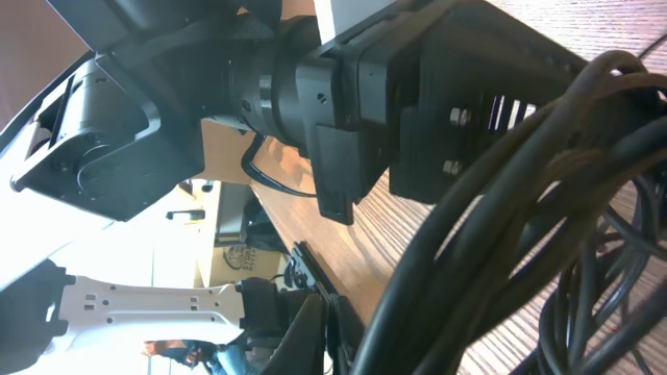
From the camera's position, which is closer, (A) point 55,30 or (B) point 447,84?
(B) point 447,84

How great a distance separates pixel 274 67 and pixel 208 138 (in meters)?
0.82

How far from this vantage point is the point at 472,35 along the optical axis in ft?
0.34

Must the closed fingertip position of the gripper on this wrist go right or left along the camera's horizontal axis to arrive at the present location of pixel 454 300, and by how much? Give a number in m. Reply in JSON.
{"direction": "right", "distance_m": 0.024}

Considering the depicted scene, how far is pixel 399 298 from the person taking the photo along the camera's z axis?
0.07 metres

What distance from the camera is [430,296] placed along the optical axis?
6.5 centimetres

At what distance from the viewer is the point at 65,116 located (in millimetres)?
154

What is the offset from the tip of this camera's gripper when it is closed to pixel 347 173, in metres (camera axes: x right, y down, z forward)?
(0.006, -0.039, 0.019)

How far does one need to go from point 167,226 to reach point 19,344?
2.46 metres

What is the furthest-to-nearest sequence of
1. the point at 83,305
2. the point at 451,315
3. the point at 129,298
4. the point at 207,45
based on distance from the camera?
the point at 129,298 → the point at 83,305 → the point at 207,45 → the point at 451,315

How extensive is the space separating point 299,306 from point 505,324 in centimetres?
29.5

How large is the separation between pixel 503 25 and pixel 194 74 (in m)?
0.13

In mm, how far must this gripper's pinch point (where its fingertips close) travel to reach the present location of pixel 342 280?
439

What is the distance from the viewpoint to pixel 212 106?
16.2cm

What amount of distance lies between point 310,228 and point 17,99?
0.70 meters

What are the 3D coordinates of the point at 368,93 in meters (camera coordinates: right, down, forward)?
(0.011, -0.026, 0.094)

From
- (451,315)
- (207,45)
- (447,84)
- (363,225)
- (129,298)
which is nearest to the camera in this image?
(451,315)

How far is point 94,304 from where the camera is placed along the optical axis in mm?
331

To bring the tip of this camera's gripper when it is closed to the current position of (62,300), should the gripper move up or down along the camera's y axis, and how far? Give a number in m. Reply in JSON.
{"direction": "down", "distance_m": 0.072}

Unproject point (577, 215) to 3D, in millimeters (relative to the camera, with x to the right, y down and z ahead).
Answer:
(55, 6, 75)

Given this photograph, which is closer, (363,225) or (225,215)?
(363,225)

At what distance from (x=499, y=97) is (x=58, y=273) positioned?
0.40 metres

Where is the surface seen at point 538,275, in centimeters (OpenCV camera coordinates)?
(4.4, 1.9, 7.0)

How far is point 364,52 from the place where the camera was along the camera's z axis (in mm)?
93

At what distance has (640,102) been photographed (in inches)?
4.00

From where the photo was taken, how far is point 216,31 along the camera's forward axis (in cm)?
14.4

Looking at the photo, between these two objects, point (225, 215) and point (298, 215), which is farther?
point (225, 215)
